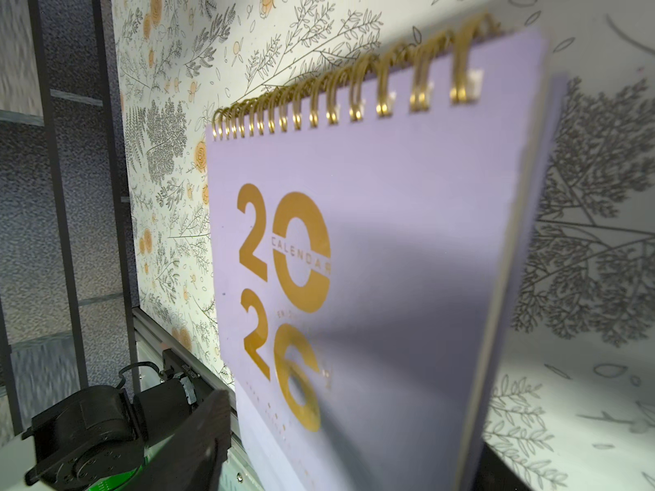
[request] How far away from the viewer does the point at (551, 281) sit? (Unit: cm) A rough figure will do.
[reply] 11 cm
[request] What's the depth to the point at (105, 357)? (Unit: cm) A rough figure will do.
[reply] 56 cm
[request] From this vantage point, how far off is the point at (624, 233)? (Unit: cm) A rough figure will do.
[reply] 10 cm
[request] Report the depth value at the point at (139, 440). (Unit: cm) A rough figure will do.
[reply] 30 cm
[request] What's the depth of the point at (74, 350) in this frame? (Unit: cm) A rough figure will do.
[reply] 52 cm
